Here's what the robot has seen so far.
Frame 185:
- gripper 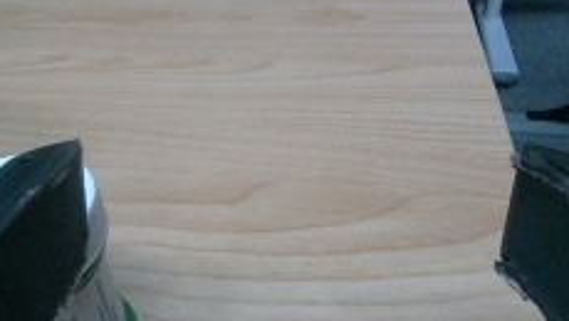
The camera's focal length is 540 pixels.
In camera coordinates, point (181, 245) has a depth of 0.179m.
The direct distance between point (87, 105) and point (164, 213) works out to 0.093m.
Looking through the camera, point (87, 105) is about 0.254m away.
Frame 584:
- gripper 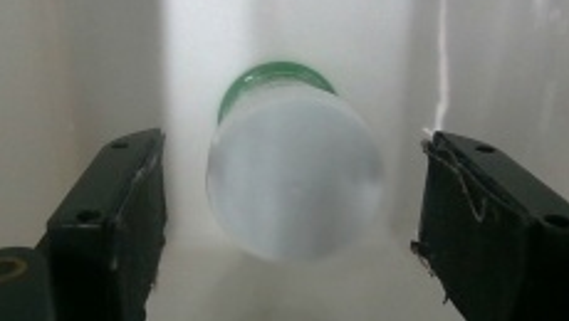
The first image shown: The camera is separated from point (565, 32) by 1.634m.
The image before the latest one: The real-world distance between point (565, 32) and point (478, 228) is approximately 1.683m.
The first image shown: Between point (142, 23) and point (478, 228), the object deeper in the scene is point (142, 23).
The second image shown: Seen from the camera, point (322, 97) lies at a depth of 0.118m.
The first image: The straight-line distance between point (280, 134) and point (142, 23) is 0.155m.
